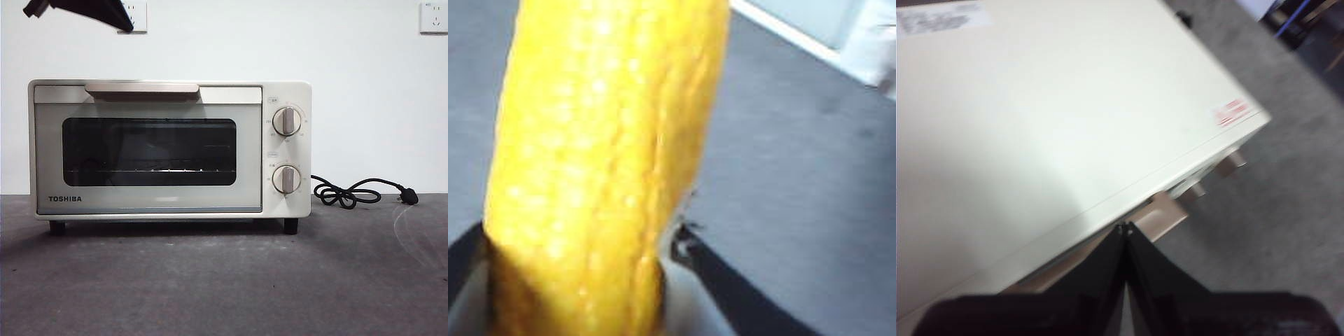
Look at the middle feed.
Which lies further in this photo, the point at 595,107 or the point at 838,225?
the point at 838,225

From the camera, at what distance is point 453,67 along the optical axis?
1.444 ft

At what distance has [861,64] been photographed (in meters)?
0.382

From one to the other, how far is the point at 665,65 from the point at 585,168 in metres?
0.020

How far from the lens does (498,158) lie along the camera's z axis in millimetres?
117

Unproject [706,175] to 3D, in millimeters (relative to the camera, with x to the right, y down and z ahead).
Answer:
(20, 4, 419)

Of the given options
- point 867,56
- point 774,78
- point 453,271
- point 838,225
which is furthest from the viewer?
point 774,78

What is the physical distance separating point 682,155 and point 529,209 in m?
0.026

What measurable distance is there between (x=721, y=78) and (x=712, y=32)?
32.7 centimetres

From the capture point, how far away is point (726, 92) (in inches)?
17.11

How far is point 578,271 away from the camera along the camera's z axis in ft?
0.363

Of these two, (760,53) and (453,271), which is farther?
(760,53)

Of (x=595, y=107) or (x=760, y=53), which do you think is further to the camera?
(x=760, y=53)

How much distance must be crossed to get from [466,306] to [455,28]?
15.13 inches

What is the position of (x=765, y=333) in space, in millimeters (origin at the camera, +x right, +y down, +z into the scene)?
(12, 21, 94)

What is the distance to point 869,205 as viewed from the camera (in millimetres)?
414

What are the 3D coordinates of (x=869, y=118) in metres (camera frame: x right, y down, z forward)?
(0.114, -0.030, 0.430)

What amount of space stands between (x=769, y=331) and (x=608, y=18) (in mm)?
50

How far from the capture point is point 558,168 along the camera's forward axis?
0.356 feet

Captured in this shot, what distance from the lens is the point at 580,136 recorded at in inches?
4.23

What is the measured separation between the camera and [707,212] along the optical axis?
0.412 m

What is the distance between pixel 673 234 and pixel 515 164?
0.029 metres

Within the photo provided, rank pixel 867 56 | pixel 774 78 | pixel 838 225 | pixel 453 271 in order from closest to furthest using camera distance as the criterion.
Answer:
pixel 453 271 < pixel 867 56 < pixel 838 225 < pixel 774 78
